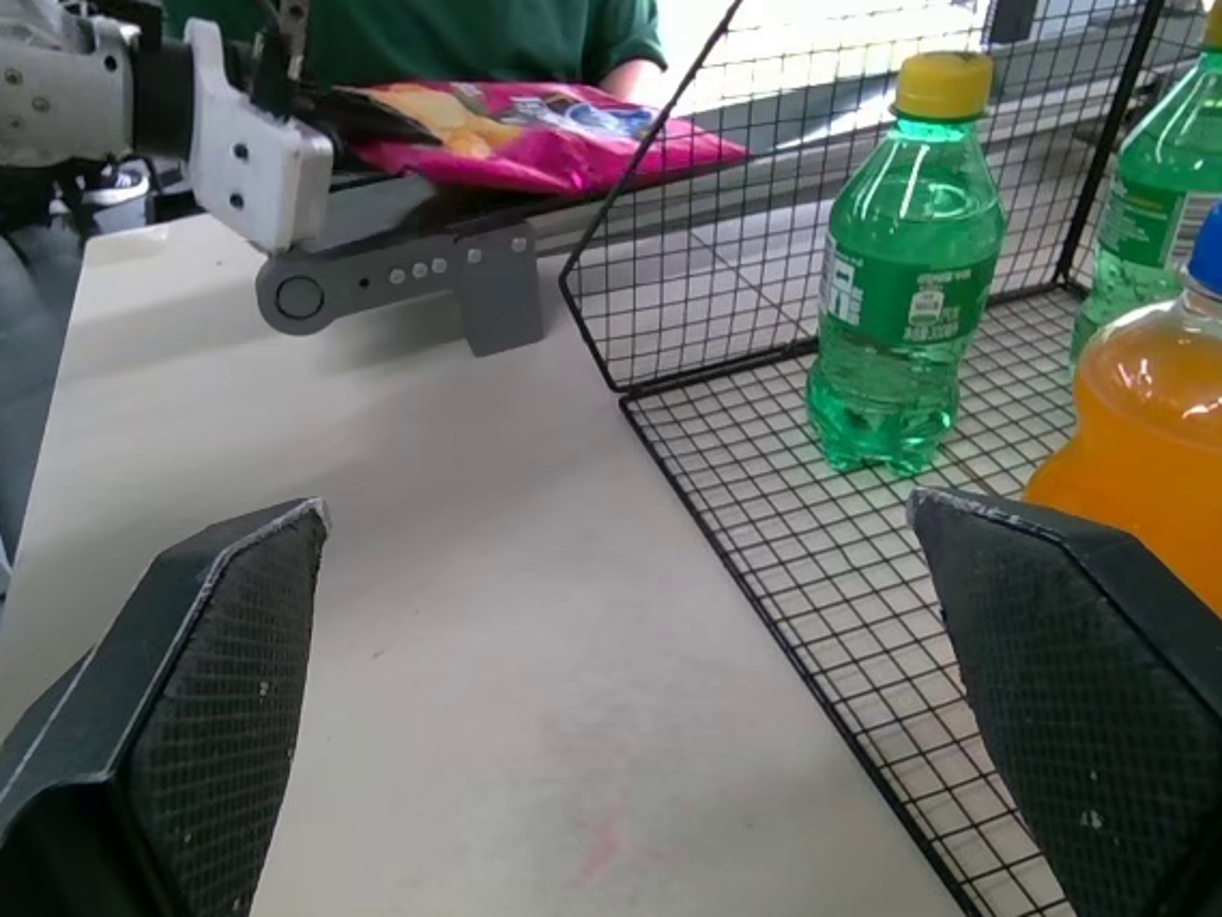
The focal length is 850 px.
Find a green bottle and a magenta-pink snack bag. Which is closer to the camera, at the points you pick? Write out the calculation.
Green bottle: pixel (915, 224), depth ≈ 29.0 cm
Magenta-pink snack bag: pixel (548, 138), depth ≈ 41.6 cm
Depths: 29.0 < 41.6
Answer: green bottle
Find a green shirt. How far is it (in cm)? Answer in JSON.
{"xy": [387, 24], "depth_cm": 77.6}
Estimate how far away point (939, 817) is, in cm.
23.5
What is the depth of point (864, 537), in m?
0.321
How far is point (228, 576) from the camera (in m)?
0.075
